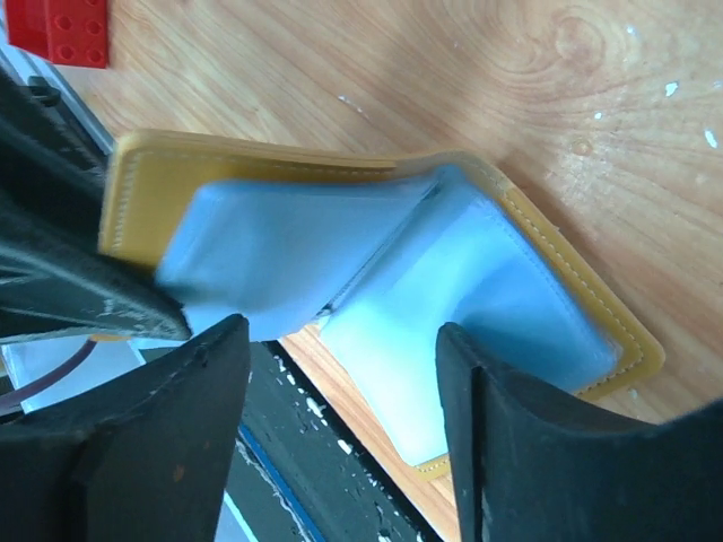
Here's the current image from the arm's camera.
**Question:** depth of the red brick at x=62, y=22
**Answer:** 28.1 cm

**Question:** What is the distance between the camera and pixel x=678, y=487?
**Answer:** 4.1 cm

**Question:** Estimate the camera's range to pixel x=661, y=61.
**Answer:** 10.9 cm

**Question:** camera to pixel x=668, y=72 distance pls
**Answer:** 10.8 cm

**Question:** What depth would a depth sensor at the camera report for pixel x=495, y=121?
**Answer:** 13.9 cm

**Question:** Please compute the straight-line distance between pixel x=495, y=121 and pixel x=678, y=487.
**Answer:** 11.6 cm

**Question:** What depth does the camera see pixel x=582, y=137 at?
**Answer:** 12.4 cm

